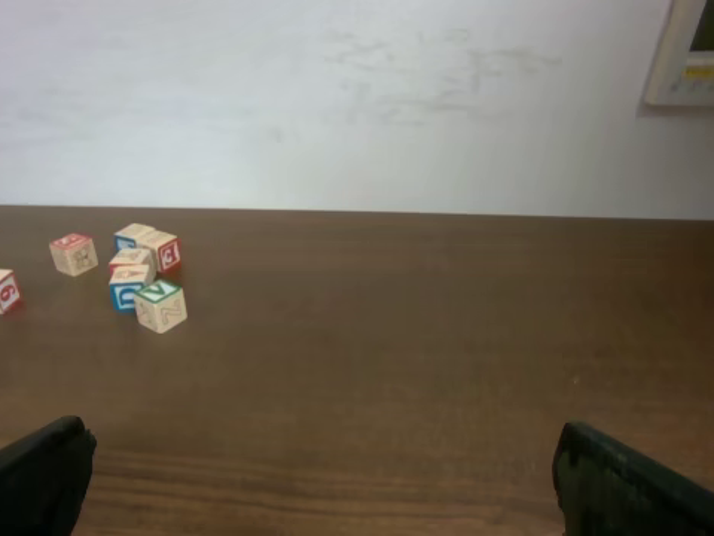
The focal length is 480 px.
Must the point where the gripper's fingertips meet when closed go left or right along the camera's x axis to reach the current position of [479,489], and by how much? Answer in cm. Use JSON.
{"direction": "right", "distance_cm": 7.9}

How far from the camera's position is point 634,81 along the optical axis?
0.563 metres

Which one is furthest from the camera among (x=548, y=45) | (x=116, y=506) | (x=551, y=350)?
(x=548, y=45)

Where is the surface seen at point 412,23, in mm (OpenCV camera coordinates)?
(59, -265, 524)

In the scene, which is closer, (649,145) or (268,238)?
(268,238)

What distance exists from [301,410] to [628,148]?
1.690ft

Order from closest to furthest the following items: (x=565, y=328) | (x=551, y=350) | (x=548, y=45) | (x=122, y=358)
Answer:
1. (x=122, y=358)
2. (x=551, y=350)
3. (x=565, y=328)
4. (x=548, y=45)

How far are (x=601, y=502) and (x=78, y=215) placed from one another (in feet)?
2.161

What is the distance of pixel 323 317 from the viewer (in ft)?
1.403

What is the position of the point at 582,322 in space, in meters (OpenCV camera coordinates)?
(0.197, 0.048, 0.440)

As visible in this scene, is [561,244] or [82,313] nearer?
[82,313]

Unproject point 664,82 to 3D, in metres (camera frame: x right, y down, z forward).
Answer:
(0.337, -0.204, 0.554)

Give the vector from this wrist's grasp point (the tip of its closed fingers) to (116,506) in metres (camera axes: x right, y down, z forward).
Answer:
(-0.127, 0.100, 0.165)

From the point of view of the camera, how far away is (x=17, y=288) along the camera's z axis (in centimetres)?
41.9

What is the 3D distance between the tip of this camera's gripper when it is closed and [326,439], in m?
0.229

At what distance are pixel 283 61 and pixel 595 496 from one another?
0.545m

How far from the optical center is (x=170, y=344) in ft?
1.258

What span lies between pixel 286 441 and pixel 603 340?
27.8 cm

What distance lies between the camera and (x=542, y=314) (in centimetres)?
44.6

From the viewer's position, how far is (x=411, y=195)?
62.8 centimetres

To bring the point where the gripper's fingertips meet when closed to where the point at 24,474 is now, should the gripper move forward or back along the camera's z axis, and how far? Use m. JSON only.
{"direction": "back", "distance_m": 0.024}

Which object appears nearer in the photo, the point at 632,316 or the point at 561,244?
the point at 632,316

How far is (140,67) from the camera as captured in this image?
1.765 feet

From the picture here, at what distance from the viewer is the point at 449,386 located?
360mm

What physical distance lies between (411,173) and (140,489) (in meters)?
0.464

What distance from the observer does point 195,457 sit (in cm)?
29.1

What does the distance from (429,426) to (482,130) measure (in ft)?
1.276
